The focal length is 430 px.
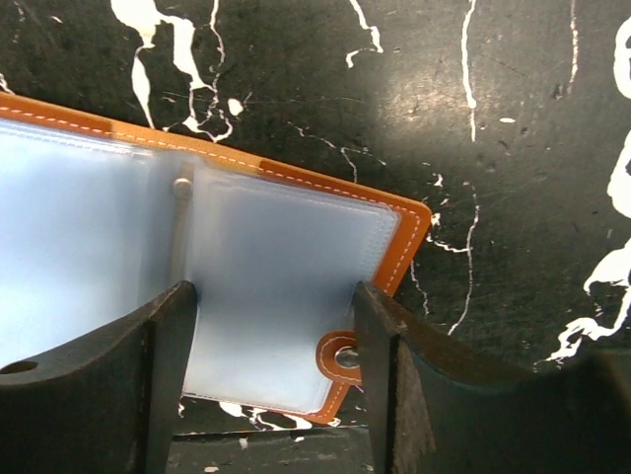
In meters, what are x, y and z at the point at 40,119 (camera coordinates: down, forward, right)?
(-0.033, 0.118, -0.078)

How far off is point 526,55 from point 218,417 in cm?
17.9

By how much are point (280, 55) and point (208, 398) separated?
0.439ft

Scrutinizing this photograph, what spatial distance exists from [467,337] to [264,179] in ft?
0.334

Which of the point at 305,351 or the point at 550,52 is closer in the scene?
the point at 550,52

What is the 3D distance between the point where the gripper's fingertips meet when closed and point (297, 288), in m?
0.009

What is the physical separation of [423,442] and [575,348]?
0.135 metres

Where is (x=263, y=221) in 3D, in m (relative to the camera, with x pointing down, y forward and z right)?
(-0.005, 0.135, -0.017)

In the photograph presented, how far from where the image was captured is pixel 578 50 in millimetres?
119

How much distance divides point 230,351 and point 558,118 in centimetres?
13.2

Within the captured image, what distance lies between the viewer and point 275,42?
4.53 inches

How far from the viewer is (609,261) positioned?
0.505ft

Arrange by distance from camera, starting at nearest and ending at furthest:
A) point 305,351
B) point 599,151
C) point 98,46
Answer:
point 98,46 < point 599,151 < point 305,351

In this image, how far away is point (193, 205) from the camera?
5.17 inches

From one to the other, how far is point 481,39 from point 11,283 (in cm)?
16.4

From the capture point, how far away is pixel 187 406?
0.605ft

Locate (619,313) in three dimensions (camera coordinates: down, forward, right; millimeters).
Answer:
(29, 166, 115)

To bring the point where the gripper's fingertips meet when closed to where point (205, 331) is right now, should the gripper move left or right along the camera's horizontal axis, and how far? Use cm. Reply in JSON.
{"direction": "left", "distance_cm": 2.5}

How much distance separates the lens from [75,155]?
0.122m

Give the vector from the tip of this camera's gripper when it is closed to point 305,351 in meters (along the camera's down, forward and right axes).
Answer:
(0.024, 0.012, 0.011)

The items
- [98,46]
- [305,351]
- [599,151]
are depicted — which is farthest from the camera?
[305,351]

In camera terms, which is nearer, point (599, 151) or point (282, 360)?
point (599, 151)

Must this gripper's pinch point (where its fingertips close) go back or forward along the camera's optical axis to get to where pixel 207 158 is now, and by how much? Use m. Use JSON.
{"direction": "back", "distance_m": 0.022}

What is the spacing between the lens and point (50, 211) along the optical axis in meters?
0.128

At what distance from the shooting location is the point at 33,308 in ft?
0.469

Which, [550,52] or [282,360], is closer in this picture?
[550,52]

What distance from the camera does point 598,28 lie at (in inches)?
4.59
